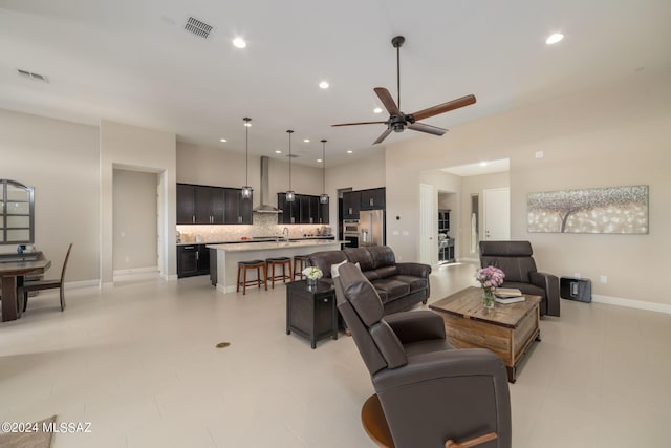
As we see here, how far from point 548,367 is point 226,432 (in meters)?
2.86

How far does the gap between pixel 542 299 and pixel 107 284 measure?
805cm

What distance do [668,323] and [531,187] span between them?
2.67 m

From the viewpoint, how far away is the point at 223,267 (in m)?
5.37

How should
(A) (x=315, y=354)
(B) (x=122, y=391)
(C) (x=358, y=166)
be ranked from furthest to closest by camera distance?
(C) (x=358, y=166) > (A) (x=315, y=354) > (B) (x=122, y=391)

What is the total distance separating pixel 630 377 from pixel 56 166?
940 cm

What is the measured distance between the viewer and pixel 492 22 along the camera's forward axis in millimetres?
2900

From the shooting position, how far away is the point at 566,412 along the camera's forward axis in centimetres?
192

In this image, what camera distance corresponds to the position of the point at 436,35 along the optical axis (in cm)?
309

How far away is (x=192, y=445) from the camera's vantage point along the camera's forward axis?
5.45ft

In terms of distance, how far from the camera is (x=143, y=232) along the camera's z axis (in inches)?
295

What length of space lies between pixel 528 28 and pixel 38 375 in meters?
6.14

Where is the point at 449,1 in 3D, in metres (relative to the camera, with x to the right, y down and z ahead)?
(1.13, -2.20, 2.62)

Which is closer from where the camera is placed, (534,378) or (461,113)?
(534,378)

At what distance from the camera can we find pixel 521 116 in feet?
16.9

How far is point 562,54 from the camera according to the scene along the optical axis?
3461mm

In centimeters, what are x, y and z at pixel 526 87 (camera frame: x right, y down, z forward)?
(311, -222, 430)

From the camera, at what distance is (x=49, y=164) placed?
5.47 metres

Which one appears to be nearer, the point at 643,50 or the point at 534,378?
the point at 534,378

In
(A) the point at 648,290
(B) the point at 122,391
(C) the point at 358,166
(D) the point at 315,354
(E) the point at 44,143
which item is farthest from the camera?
(C) the point at 358,166

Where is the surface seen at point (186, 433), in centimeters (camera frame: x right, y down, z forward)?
(-99, 139, 175)

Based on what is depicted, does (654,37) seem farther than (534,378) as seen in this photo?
Yes

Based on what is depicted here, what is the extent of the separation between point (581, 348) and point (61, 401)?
490 cm
